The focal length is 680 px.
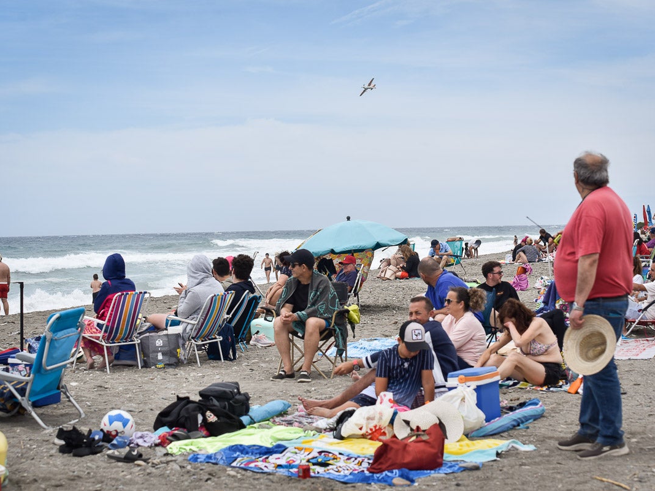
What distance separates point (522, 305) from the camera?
5.91m

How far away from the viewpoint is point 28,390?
4723 mm

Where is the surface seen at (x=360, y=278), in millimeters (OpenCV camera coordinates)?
(579, 575, 11789)

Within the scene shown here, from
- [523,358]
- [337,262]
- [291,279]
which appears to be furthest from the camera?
[337,262]

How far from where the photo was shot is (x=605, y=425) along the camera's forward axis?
3.80 metres

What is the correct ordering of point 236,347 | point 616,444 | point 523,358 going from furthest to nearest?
point 236,347 → point 523,358 → point 616,444

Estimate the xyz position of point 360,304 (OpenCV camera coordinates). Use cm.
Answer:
(65, 117, 1332)

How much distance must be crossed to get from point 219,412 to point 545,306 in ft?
16.2

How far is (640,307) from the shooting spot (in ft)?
29.8

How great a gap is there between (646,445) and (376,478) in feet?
5.58

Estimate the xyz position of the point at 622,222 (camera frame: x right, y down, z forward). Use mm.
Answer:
(1632, -125, 3760)

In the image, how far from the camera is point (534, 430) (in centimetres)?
456

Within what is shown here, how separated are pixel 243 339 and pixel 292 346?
1576mm

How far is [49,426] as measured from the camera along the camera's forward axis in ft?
15.9

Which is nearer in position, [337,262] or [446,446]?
[446,446]

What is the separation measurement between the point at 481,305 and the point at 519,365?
2.01ft

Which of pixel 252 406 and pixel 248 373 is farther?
pixel 248 373

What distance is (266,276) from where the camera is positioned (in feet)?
81.6

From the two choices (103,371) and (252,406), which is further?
(103,371)

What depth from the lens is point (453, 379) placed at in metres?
4.57

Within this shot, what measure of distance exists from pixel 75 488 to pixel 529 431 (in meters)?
2.85

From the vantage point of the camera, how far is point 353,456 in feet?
13.2

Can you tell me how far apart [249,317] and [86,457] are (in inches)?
177
